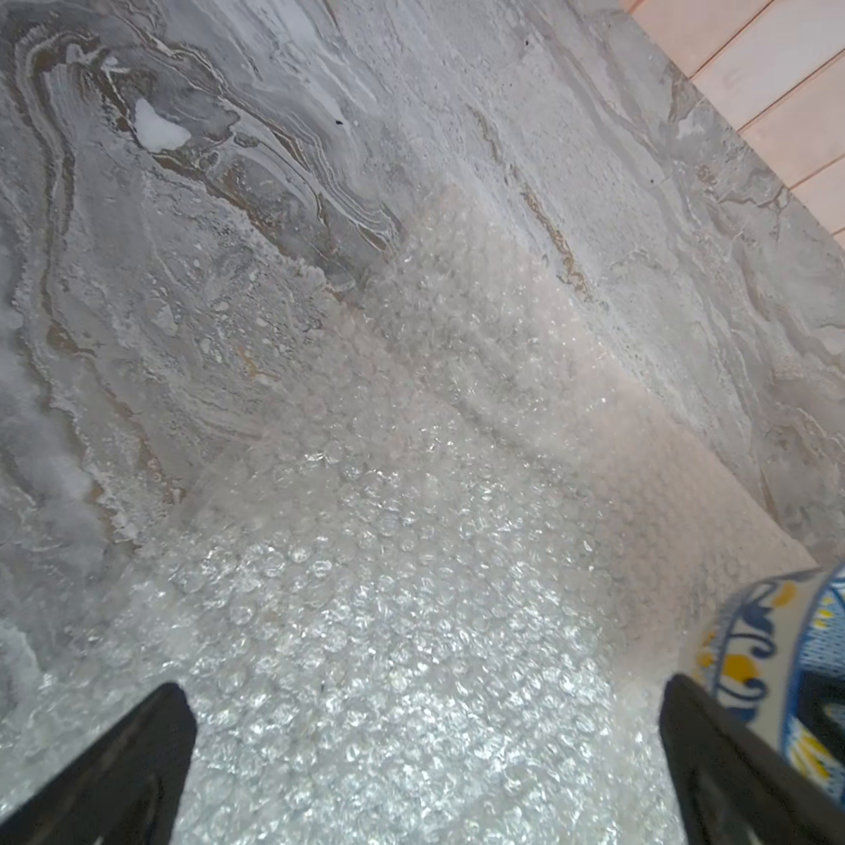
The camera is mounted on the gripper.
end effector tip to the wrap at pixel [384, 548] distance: 11.0cm.
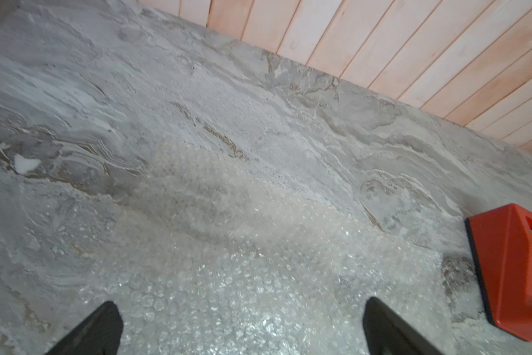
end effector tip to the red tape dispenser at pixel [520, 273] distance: 41.0cm.
